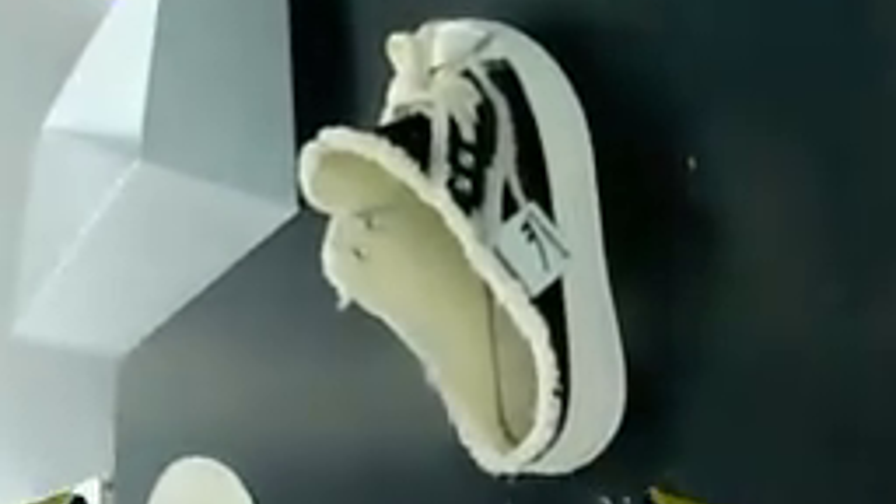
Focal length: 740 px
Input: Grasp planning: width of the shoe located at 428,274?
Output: 5.2 in.
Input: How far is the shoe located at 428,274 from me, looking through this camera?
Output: 14.2 in.
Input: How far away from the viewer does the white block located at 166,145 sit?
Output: 21.0 in.
